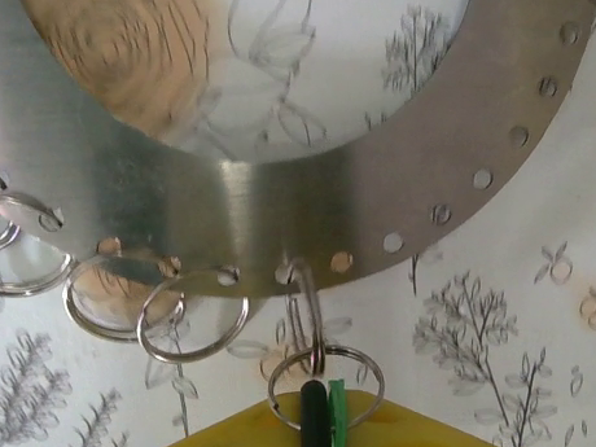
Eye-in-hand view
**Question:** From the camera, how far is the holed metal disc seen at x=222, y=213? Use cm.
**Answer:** 10.2 centimeters or so.

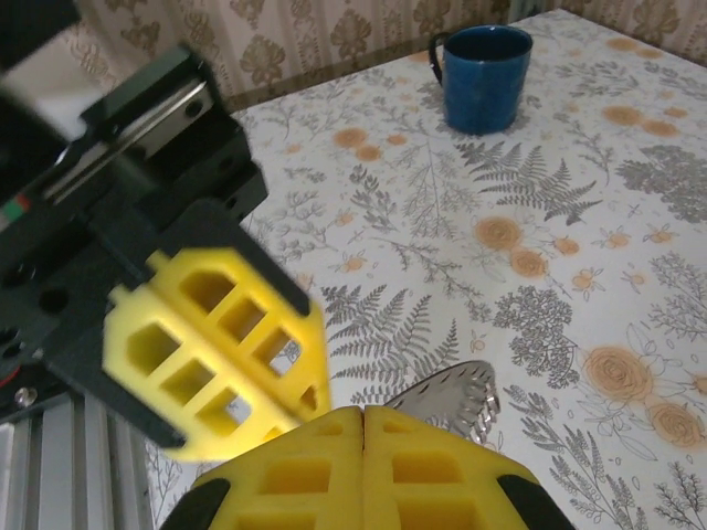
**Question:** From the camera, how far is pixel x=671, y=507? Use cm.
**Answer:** 23.6 centimeters or so.

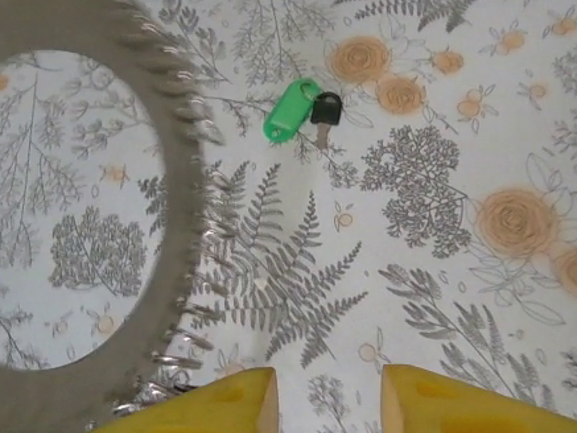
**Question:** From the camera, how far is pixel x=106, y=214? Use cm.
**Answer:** 32.3 centimeters or so.

